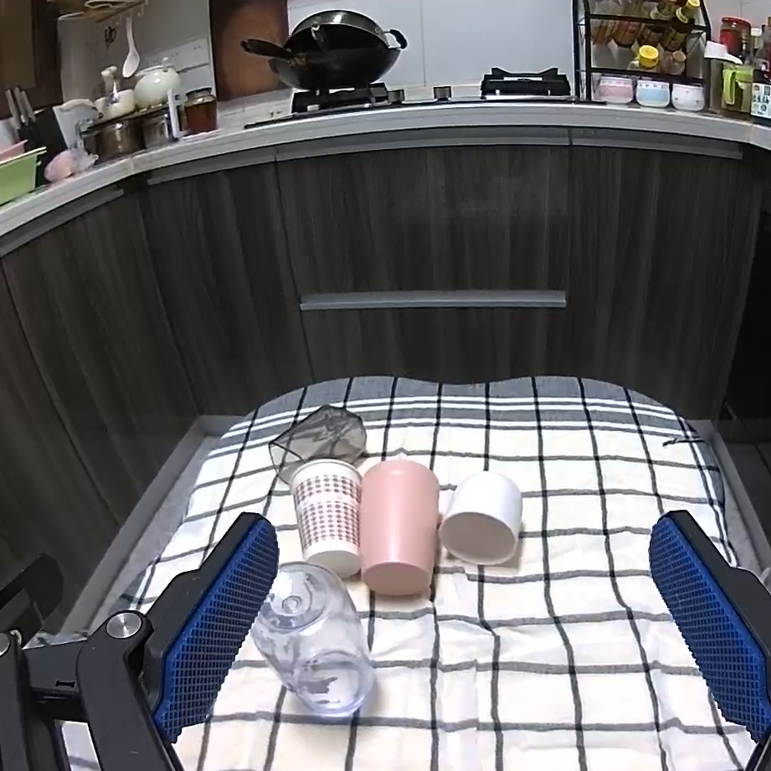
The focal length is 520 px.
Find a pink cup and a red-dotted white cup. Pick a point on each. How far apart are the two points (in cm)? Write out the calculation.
Pink cup: at (402, 513), depth ≈ 42.5 cm
Red-dotted white cup: at (327, 487), depth ≈ 44.9 cm
Difference in the image plane ≈ 7.2 cm
Depth difference = 44.9 - 42.5 = 2.4 cm
Straight-line distance = √(difference in the image plane² + depth difference²) = √(7.2² + 2.4²) = 7.6 cm
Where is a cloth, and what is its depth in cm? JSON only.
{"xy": [541, 732], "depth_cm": 30.3}
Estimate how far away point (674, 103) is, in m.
1.06
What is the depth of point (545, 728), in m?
0.31
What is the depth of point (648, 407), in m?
0.63
